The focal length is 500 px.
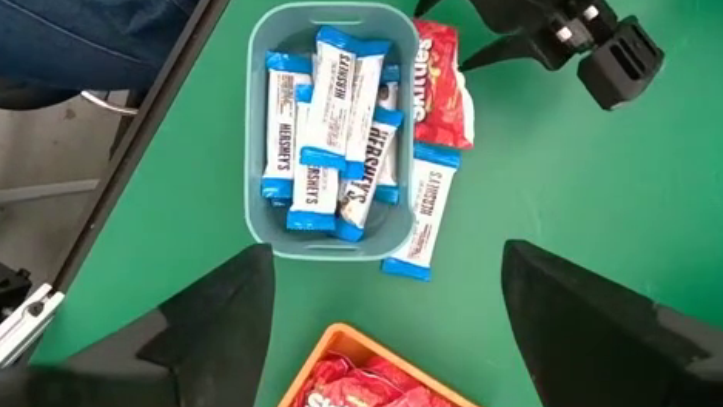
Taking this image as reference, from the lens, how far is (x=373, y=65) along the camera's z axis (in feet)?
1.090

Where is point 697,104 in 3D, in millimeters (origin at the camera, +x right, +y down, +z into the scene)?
(238, -71, 363)

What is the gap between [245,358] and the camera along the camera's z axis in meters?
0.084

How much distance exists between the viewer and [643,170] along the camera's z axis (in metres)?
0.364

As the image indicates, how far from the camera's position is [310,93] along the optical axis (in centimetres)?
32.4

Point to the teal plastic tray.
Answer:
[258, 144]

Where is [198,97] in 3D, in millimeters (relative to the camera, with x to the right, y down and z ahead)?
(-120, -77, 360)

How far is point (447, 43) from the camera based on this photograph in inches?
13.76

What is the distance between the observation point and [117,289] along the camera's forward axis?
1.193ft

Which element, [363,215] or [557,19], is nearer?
[557,19]

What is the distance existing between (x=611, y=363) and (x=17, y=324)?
0.395 m

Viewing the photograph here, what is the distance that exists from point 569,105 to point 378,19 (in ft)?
0.504

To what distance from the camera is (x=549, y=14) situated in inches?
8.45

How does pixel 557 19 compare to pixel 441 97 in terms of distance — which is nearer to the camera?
pixel 557 19

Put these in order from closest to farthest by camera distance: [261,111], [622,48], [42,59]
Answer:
1. [622,48]
2. [261,111]
3. [42,59]

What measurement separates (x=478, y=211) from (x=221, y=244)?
0.615 feet

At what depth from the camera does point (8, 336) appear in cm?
33.8

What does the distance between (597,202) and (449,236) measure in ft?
0.353
